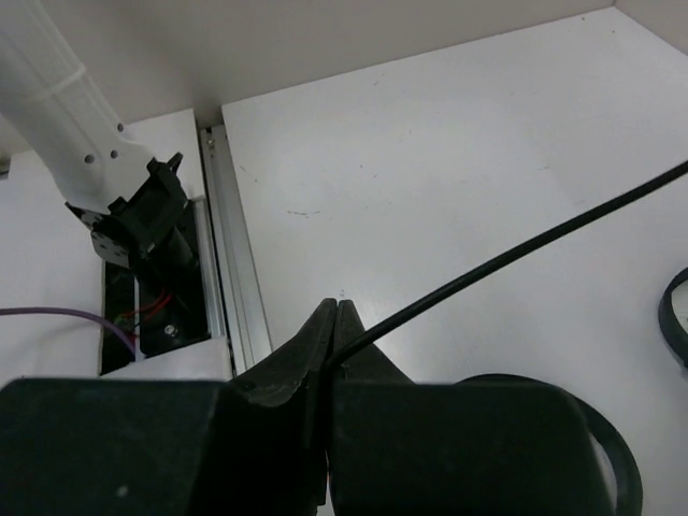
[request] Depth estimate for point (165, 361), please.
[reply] 40.7 centimeters
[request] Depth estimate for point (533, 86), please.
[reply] 61.7 centimeters
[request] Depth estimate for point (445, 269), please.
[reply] 45.0 centimeters
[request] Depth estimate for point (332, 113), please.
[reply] 61.9 centimeters
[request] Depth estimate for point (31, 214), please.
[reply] 55.0 centimeters
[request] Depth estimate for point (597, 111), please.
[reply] 57.5 centimeters
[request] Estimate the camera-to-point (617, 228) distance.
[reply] 46.2 centimeters
